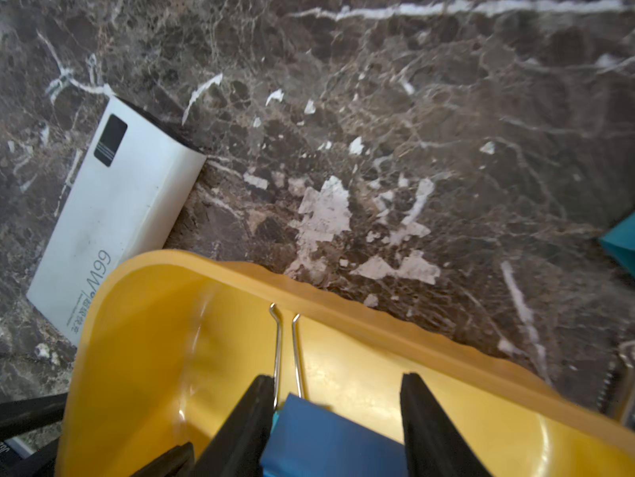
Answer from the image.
Operator: Find the distance between the surface at <631, 217> and the camera.
Options: 4.5 inches | 2.8 inches | 1.8 inches | 1.1 inches
Robot: 4.5 inches
Operator: Nearer to camera: the surface at <97, 454>, or the surface at <622, 46>?
Options: the surface at <622, 46> | the surface at <97, 454>
Robot: the surface at <622, 46>
Operator: What is the depth separation between the surface at <591, 368> and the surface at <127, 435>, the farther of the two?
Options: 2.9 inches | 1.3 inches
Robot: 1.3 inches
